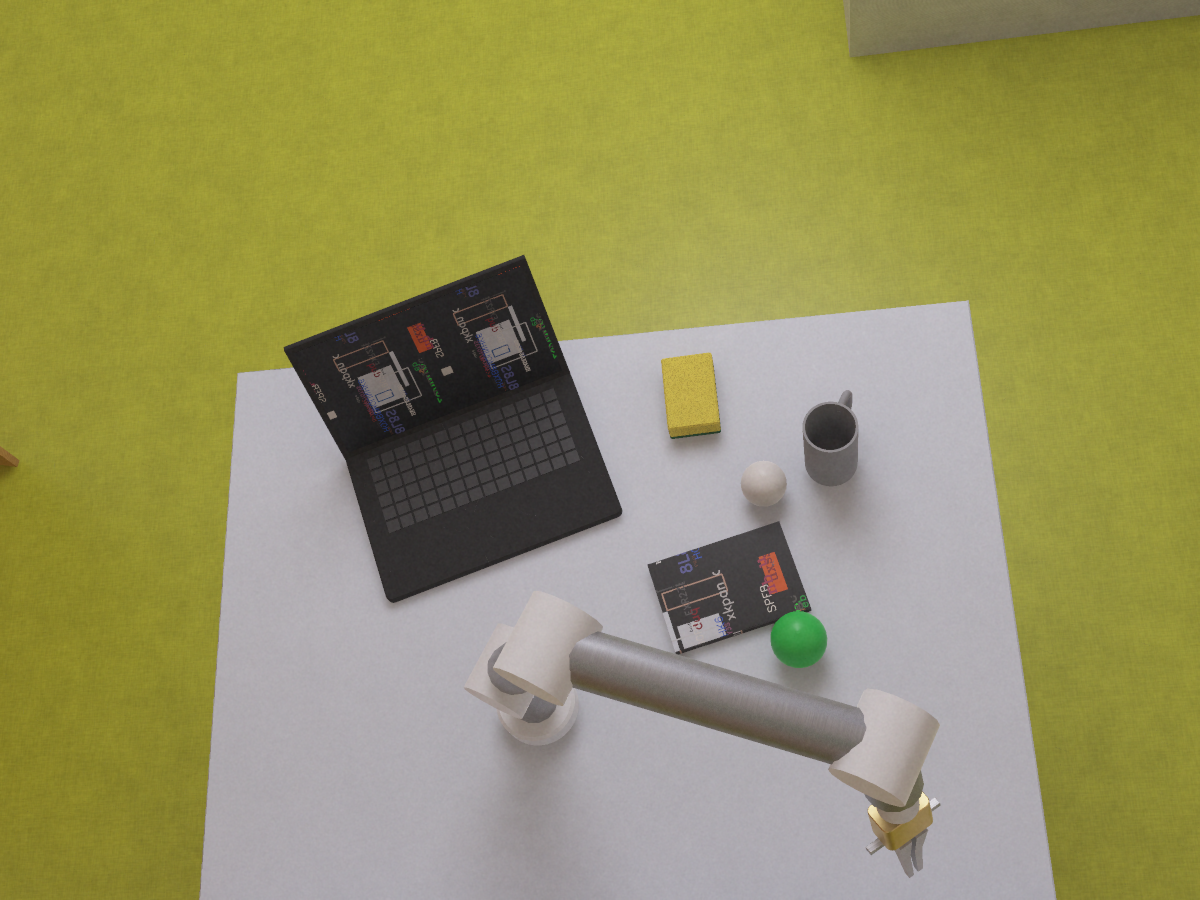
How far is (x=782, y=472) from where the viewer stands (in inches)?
71.08

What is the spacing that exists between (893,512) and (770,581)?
17.6 centimetres

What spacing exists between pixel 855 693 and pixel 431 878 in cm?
54.4

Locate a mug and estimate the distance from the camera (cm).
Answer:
(831, 435), 184.2 cm

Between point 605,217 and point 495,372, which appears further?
point 605,217

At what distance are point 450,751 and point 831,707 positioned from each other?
624 mm

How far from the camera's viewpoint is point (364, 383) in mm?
1867

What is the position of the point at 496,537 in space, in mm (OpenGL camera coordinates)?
(-131, -111, -1862)

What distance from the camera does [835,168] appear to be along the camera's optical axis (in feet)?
9.126

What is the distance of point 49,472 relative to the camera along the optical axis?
2791 mm

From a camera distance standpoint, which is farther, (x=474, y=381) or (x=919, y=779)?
(x=474, y=381)

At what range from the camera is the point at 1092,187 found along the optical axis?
2.683 m

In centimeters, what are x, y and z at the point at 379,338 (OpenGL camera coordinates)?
(-27.5, 13.9, -182.9)

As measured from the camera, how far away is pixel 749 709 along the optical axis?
1.301 meters

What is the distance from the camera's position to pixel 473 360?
188.4cm

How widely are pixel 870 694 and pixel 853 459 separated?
51.7 centimetres

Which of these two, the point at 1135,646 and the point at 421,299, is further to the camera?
the point at 1135,646

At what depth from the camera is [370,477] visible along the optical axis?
6.304 ft

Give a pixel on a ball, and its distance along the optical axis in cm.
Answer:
(798,639), 169.7 cm
